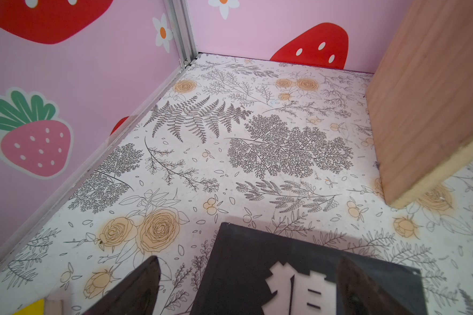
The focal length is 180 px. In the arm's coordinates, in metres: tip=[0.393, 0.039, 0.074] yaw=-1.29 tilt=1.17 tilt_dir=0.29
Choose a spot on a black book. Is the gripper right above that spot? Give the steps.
Black book: at (250, 252)
Where the gripper would land: (250, 283)
Error right in the picture ≈ 0.000 m
Error up in the picture ≈ 0.020 m
Picture right, in the arm's axes = (cos(yaw), sin(yaw)) = (cos(-1.29), sin(-1.29)) = (0.277, -0.961)
Picture up, in the arm's axes = (-sin(yaw), cos(yaw)) = (0.961, 0.277)
Move = error right * picture right + error up * picture up = 0.000 * (0.277, -0.961) + 0.020 * (0.961, 0.277) = (0.019, 0.006) m
Target = tip + move = (0.393, 0.039) + (0.019, 0.006) = (0.412, 0.045) m
Length of the move = sqrt(0.019^2 + 0.006^2) = 0.01992 m
Lined up (within 0.02 m)? 0.01992 < 0.02, so yes
